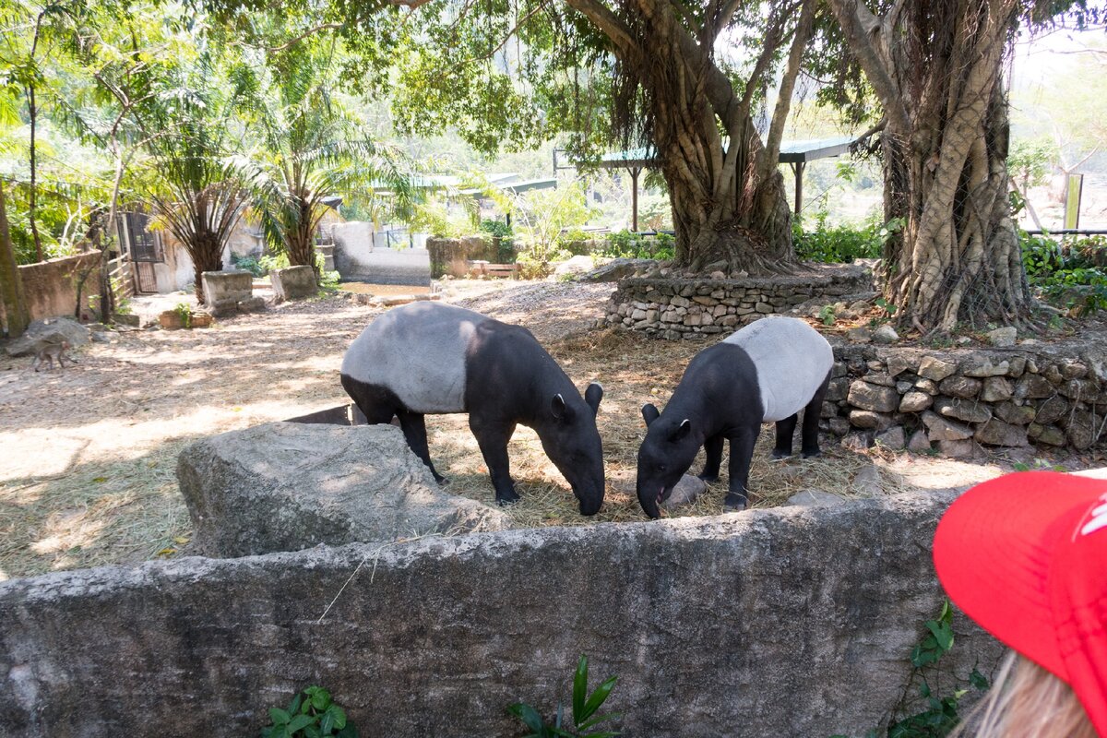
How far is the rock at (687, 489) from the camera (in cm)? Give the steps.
Edge pixels: (696, 476), (670, 508)
Actual size ≈ 27.0 cm
Size in the image = sqrt((696 - 670)^2 + (508 - 476)^2) = 41 px
Focal length ≈ 740 px
Distance = focal length * actual size / size in the image = 740 * 27.0 / 41 = 487.3 cm
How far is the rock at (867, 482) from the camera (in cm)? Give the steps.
Edge pixels: (867, 464), (867, 496)
Actual size ≈ 21.0 cm
Size in the image = 496 - 464 = 32 px
Distance = focal length * actual size / size in the image = 740 * 21.0 / 32 = 485.6 cm
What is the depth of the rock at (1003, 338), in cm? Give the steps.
Edge pixels: (987, 336), (1017, 336)
Actual size ≈ 23.4 cm
Size in the image = 1017 - 987 = 30 px
Distance = focal length * actual size / size in the image = 740 * 23.4 / 30 = 577.2 cm
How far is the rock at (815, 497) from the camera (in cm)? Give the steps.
Edge pixels: (786, 501), (845, 500)
Actual size ≈ 33.3 cm
Size in the image = sqrt((845 - 786)^2 + (501 - 500)^2) = 59 px
Distance = focal length * actual size / size in the image = 740 * 33.3 / 59 = 417.7 cm
